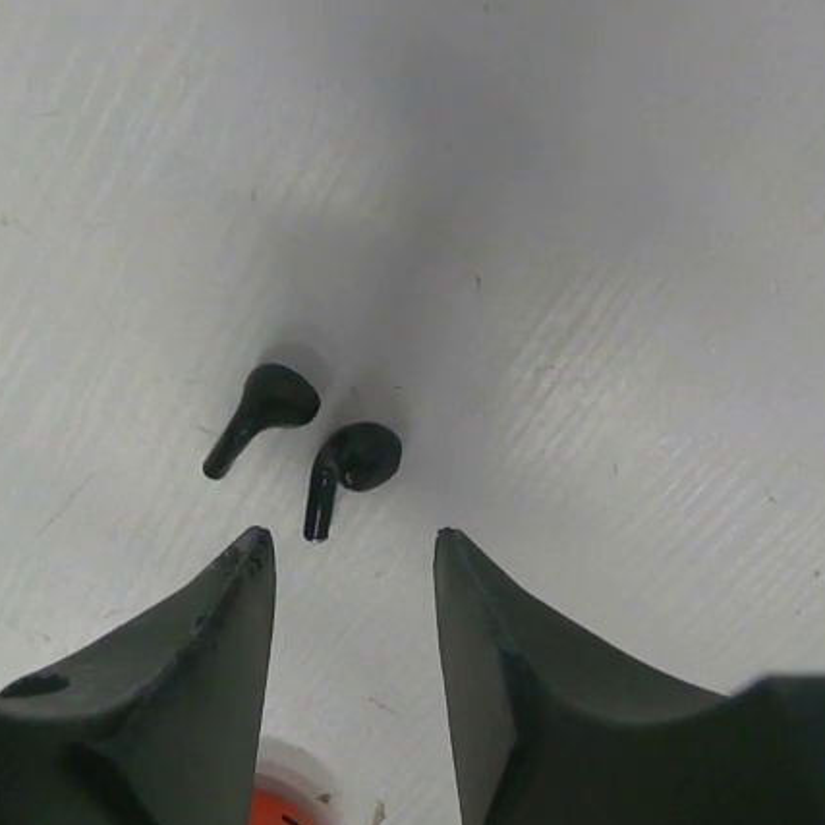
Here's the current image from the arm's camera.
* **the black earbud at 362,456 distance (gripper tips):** 2.3 cm.
